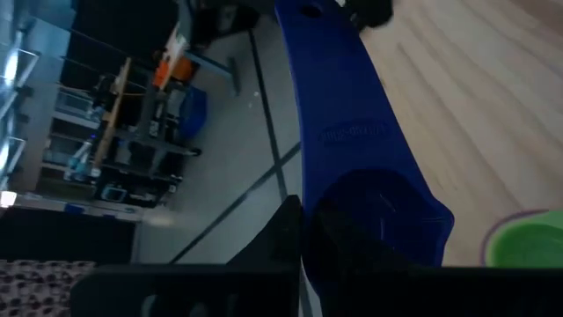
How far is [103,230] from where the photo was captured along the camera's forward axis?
15.011 feet

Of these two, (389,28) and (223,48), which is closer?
(389,28)

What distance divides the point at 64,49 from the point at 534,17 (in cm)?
468.1

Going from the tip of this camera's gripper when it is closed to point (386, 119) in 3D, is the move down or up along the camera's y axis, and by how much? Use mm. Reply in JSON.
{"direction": "up", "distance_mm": 34}

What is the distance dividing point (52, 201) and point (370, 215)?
498.8 cm

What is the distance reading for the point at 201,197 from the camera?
3.160 meters

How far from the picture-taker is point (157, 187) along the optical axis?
388.0cm

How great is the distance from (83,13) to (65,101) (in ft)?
3.771

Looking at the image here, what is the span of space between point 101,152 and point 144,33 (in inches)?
67.30

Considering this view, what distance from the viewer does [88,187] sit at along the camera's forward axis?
401.5 cm

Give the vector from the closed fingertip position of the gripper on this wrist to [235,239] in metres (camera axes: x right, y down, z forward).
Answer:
(-0.412, 0.636, 2.263)

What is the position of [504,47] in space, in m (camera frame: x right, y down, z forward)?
(0.248, -0.127, 0.315)

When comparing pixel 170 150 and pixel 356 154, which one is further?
pixel 170 150

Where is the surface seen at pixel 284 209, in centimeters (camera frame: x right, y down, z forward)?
(0.0, 1.5, 9.0)

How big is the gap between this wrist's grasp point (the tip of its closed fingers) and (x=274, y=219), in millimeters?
31

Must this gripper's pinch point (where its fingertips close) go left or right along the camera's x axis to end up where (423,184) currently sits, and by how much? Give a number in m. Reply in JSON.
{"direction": "right", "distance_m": 0.039}

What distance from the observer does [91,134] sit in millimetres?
3949

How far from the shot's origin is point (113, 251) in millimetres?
4633

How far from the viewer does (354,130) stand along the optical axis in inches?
3.83

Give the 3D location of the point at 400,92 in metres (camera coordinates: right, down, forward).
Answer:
(0.169, -0.100, 0.409)

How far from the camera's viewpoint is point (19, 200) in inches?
146.82

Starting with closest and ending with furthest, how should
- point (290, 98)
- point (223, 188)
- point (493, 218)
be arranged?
point (493, 218) → point (290, 98) → point (223, 188)

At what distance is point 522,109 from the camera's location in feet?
0.938

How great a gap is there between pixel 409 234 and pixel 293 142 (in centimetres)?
200.7

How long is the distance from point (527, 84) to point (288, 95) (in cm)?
209.6

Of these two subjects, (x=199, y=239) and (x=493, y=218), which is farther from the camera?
(x=199, y=239)

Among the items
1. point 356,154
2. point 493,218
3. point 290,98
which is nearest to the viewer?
point 356,154
